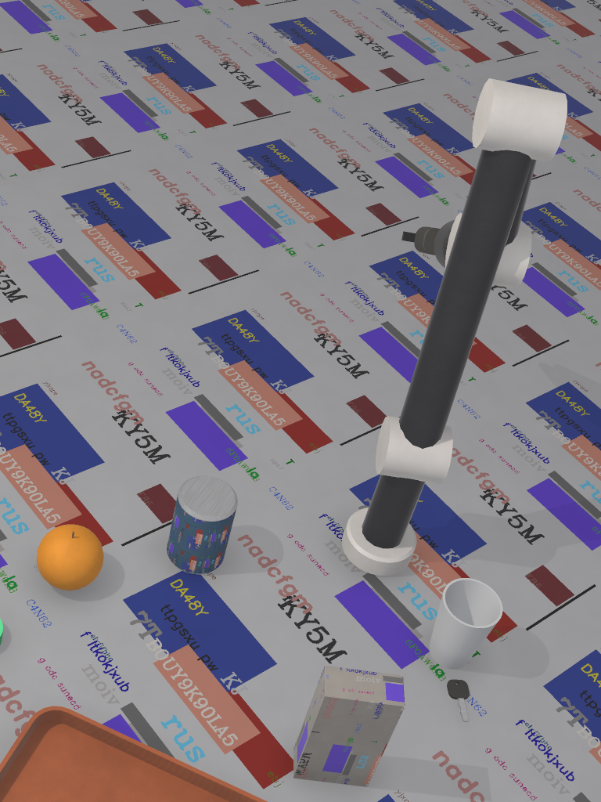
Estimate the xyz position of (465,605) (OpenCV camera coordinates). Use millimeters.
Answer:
(204, 254, 1556)

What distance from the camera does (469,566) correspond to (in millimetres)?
1684

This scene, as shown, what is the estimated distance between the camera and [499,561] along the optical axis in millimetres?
1703

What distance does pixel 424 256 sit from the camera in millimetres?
2195

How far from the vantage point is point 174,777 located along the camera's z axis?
1.366m

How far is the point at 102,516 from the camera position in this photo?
1616 mm

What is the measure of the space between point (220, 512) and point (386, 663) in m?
0.278

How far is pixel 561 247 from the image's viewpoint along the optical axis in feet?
7.567

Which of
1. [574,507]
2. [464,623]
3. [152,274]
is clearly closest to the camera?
[464,623]

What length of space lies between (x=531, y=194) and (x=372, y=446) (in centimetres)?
83.7

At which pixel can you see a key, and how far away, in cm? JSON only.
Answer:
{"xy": [459, 695], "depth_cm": 152.3}

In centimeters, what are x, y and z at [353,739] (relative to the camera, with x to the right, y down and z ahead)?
(5.7, 36.3, 134.4)

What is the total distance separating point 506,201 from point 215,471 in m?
0.595

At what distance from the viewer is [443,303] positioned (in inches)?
55.66

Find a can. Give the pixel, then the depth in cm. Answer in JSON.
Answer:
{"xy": [201, 524], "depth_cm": 151.0}

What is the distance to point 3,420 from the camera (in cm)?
170.2

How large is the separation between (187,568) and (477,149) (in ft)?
4.187

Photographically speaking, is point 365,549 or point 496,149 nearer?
point 496,149

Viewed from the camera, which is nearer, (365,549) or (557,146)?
(557,146)
